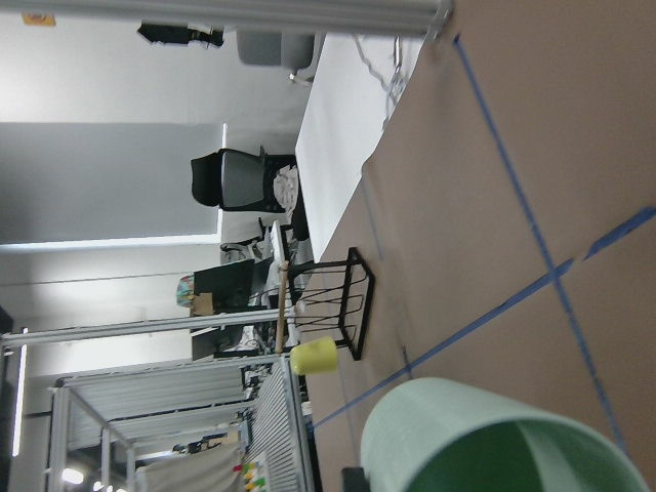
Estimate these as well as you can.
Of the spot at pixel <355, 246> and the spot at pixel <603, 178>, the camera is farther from the spot at pixel <355, 246>.
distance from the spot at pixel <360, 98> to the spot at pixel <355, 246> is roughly 46.0 cm
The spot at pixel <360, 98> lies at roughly 129.3 cm from the camera.
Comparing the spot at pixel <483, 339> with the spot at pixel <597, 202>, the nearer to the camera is the spot at pixel <597, 202>.
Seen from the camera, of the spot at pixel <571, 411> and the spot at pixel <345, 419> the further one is the spot at pixel <345, 419>.
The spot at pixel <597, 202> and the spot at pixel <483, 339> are 25.0 cm apart.
